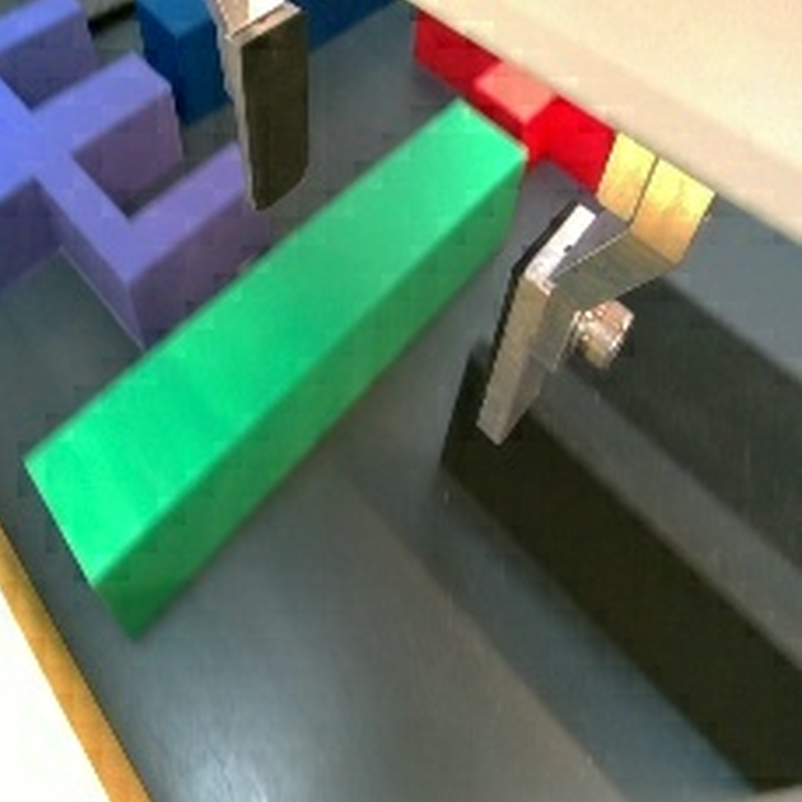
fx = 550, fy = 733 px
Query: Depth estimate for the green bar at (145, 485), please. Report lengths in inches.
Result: about 5.9 in
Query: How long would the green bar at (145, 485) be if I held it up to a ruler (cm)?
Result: about 19.6 cm
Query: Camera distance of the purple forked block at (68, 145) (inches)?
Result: about 8.8 in
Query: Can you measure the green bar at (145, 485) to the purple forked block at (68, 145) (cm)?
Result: about 13.2 cm
